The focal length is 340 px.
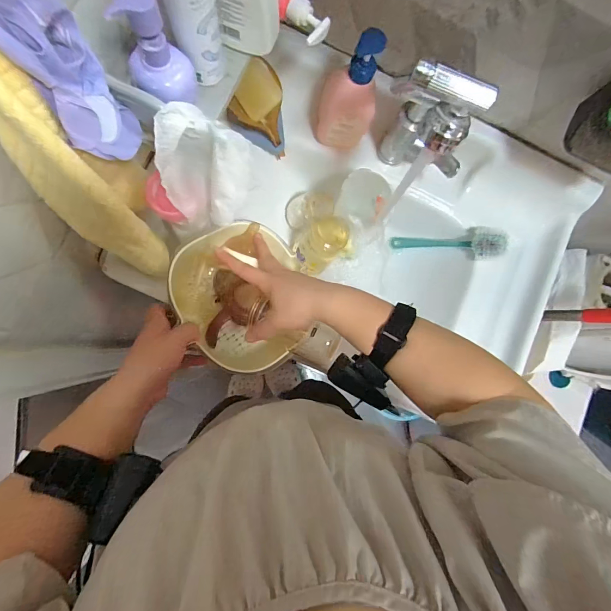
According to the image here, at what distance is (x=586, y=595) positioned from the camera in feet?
0.469

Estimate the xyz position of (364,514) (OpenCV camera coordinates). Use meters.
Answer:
(0.037, 0.132, 0.215)

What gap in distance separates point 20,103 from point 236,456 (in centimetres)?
31.5

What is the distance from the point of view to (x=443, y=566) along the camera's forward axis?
18.1 cm

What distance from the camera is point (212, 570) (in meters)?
0.193

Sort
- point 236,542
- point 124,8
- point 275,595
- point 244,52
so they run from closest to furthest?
1. point 275,595
2. point 236,542
3. point 124,8
4. point 244,52

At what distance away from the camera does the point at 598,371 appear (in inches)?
39.76

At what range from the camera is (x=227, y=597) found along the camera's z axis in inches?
7.22

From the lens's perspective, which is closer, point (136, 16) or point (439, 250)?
point (136, 16)

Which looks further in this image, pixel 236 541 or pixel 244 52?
pixel 244 52

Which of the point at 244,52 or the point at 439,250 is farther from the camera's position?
the point at 439,250

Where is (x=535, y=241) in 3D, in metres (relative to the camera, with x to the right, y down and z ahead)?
(0.424, -0.118, 0.629)

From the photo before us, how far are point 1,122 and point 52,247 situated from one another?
0.602 ft

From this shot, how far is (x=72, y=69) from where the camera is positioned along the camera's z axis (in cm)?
29.0

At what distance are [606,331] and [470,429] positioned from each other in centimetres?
93.3

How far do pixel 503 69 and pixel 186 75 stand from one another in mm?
444

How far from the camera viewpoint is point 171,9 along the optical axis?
330mm

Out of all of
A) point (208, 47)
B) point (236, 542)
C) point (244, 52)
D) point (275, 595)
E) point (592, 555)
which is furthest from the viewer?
point (244, 52)

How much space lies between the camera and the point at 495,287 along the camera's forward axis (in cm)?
62.9

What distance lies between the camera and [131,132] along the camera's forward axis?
13.88 inches

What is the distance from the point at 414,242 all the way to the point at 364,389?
41.9 cm

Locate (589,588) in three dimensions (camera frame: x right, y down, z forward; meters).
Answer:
(0.119, 0.119, 0.143)

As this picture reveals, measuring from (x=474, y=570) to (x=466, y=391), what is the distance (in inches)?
6.30
